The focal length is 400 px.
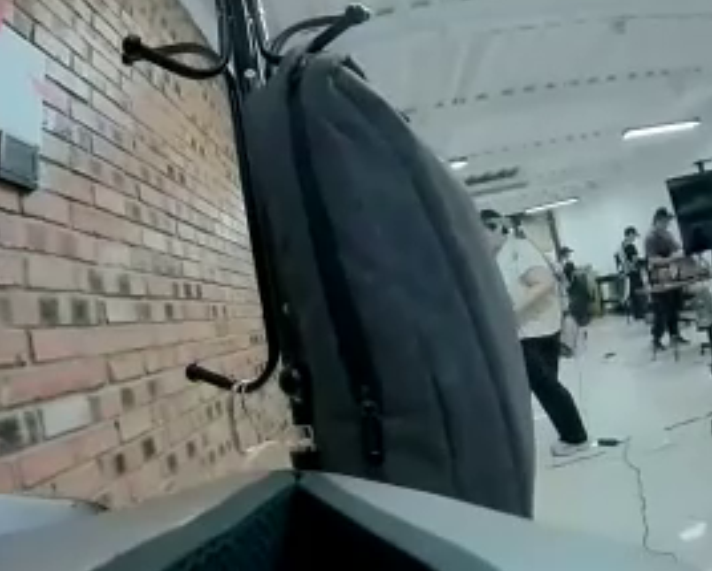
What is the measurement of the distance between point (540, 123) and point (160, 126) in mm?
3213

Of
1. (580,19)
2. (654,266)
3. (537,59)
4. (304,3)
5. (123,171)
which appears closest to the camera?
(123,171)

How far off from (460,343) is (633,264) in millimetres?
3979

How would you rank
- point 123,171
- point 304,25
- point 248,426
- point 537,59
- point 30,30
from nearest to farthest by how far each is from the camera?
1. point 304,25
2. point 30,30
3. point 123,171
4. point 248,426
5. point 537,59

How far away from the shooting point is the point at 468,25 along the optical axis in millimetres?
2169

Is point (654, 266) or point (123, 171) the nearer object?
point (123, 171)

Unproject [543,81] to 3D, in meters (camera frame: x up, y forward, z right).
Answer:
(1.695, 3.045, 1.607)

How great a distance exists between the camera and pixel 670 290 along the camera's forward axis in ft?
10.553

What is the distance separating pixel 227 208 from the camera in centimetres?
145.3

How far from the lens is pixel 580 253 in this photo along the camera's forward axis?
11.930 ft

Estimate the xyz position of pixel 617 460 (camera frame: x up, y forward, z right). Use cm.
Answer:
(-95.7, 195.3, 145.5)

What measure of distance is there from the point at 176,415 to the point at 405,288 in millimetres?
859

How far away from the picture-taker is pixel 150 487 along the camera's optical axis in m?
0.712

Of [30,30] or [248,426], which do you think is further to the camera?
[248,426]

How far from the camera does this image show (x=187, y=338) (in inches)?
39.40

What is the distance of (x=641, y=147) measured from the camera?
10.931 ft

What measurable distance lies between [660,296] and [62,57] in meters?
4.290

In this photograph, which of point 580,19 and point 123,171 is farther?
point 580,19

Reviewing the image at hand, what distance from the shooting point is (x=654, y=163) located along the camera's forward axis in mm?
3331

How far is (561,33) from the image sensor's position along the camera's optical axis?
2.468 m

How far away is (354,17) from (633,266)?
12.807ft

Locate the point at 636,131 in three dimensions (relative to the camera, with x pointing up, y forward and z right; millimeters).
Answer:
(1366, 3190, 2577)

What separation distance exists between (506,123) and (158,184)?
3.099 m
